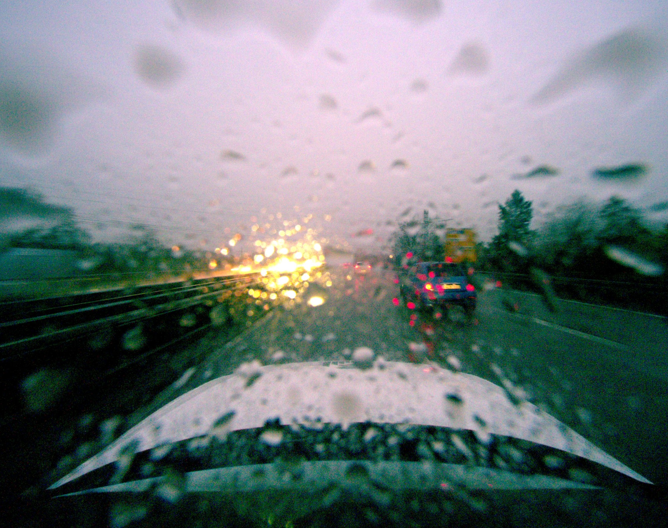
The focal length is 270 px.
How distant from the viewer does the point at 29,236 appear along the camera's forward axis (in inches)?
1217

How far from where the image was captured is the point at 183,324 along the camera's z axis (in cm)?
557

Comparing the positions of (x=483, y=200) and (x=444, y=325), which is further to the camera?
(x=483, y=200)

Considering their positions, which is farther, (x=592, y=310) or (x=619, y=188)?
(x=619, y=188)

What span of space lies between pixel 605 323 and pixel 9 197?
1949 inches

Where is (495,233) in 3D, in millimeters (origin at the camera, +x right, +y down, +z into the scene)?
(14970, -2837, 24531)

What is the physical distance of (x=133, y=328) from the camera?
155 inches

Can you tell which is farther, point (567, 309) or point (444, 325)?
point (567, 309)

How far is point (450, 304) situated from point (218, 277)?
768cm

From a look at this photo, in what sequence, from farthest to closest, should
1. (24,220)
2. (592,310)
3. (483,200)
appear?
(24,220) → (483,200) → (592,310)

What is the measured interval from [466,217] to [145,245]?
33917mm

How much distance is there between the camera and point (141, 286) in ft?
20.2

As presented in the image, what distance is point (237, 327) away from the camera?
6596mm

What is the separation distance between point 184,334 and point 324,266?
160 ft

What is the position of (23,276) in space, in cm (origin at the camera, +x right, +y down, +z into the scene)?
(-720, 27, 647)

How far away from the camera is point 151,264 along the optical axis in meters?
30.9

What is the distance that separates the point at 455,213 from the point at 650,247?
41.6ft

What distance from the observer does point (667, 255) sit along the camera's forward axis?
17035 mm

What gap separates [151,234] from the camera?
30.5m

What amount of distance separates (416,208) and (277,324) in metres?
23.1

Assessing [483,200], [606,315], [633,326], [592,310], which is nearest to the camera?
[633,326]

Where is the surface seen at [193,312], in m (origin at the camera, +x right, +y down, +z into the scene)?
(-2.82, 0.96, 5.54)

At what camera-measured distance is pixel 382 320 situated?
7.04m
